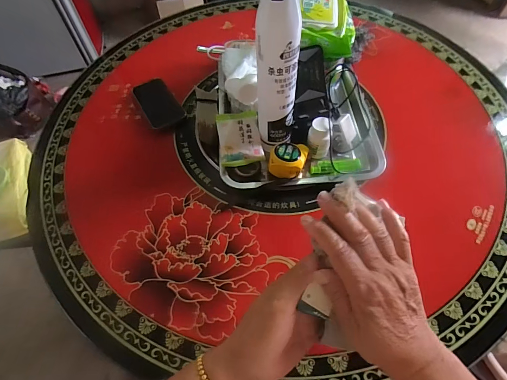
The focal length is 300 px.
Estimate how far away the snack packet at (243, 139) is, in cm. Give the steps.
Opposite edges: (237, 113), (242, 165)
True size ≈ 9.3 cm
Apparent size = √((242 - 237)² + (165 - 113)²) = 52 px
Distance from the camera = focal length · true size / apparent size = 300 · 9.3 / 52 = 53.7 cm
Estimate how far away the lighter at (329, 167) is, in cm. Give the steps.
Opposite edges: (310, 167), (361, 164)
True size ≈ 9.0 cm
Apparent size = √((361 - 310)² + (167 - 164)²) = 51 px
Distance from the camera = focal length · true size / apparent size = 300 · 9.0 / 51 = 52.9 cm
